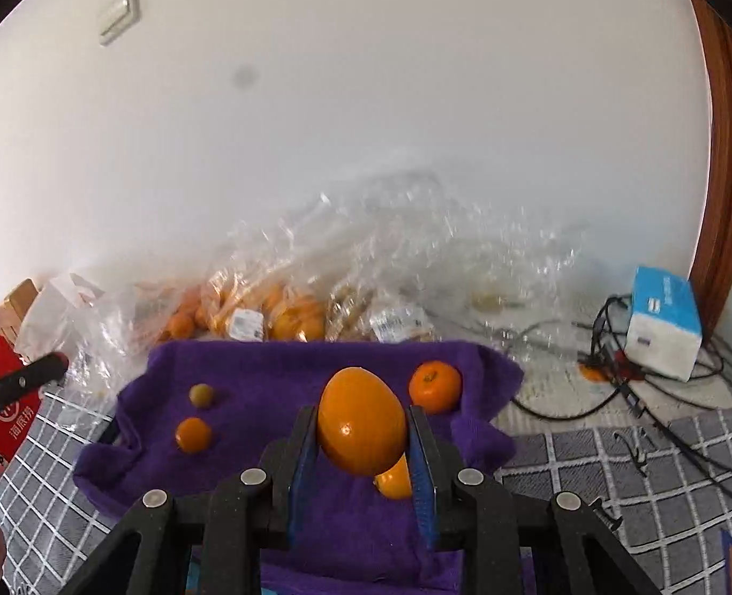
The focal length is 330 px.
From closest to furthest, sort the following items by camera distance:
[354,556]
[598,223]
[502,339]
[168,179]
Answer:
[354,556]
[502,339]
[598,223]
[168,179]

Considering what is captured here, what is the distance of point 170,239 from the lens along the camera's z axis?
1.526 feet

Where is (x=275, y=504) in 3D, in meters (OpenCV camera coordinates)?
(-0.021, 0.046, 0.062)

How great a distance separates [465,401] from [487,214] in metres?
0.185

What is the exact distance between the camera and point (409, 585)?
0.440 ft

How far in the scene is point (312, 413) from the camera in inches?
4.04

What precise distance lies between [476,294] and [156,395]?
14.37 inches

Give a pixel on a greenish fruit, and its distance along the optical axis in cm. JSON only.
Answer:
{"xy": [201, 395], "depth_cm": 28.0}

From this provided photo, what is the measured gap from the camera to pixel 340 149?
0.365 metres

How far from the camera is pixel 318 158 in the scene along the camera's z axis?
1.224 ft

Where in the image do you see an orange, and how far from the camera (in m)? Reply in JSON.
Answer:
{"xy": [395, 481], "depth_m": 0.181}

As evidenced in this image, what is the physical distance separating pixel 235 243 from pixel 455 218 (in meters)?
0.262

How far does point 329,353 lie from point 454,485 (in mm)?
238

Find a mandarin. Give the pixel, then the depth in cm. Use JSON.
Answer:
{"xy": [436, 385], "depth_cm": 23.7}

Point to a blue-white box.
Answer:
[664,324]

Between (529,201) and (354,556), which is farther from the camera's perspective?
(529,201)

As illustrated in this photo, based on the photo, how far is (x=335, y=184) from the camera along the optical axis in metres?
0.385

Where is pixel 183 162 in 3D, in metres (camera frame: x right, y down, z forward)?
(-0.262, -0.205, 0.400)

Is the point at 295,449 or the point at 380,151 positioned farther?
the point at 380,151

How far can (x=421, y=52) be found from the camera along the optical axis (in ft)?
0.955

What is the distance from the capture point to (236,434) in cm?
25.5

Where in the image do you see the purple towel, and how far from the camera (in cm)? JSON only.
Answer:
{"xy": [270, 379], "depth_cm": 30.8}
